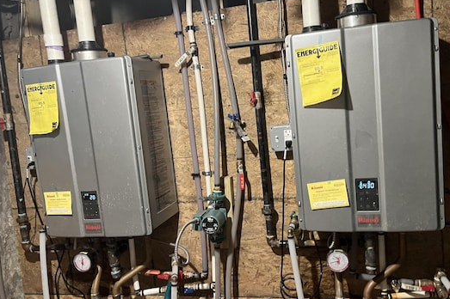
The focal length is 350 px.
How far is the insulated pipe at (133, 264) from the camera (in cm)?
160.4
